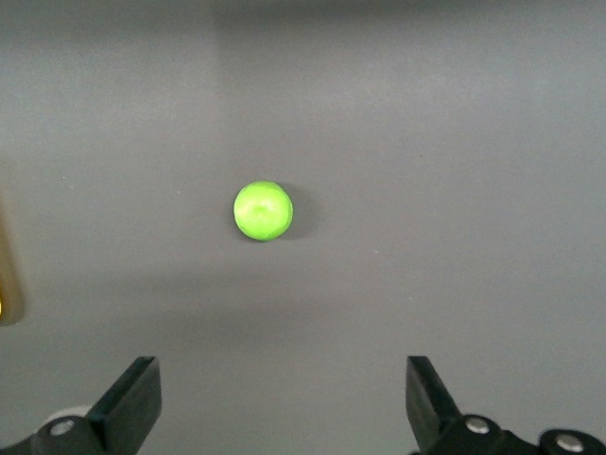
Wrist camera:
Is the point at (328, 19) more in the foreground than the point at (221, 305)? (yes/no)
yes
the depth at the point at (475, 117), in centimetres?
around 56.0 centimeters
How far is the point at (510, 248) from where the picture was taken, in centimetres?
around 59.4 centimeters
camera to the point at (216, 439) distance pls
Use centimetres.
around 66.8 centimeters
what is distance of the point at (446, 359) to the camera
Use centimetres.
around 63.0 centimeters
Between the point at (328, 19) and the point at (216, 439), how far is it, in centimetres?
around 64.4 centimeters
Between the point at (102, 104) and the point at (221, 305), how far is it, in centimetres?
around 32.6 centimeters
